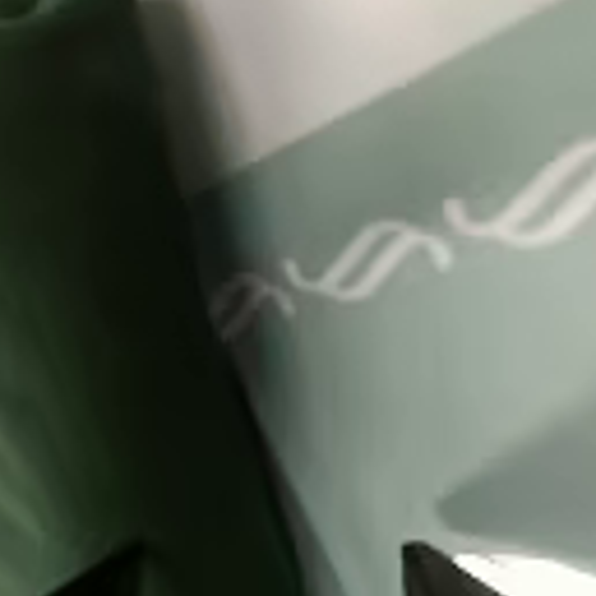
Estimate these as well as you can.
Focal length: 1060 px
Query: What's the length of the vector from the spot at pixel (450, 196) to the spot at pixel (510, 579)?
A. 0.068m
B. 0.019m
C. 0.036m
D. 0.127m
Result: A
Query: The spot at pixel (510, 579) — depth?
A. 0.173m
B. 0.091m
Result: A
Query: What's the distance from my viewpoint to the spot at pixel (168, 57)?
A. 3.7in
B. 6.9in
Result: B
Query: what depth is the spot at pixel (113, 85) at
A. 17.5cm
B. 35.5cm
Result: A
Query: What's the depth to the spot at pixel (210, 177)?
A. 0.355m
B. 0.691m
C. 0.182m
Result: C
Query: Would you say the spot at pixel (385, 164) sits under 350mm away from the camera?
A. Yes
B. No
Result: A
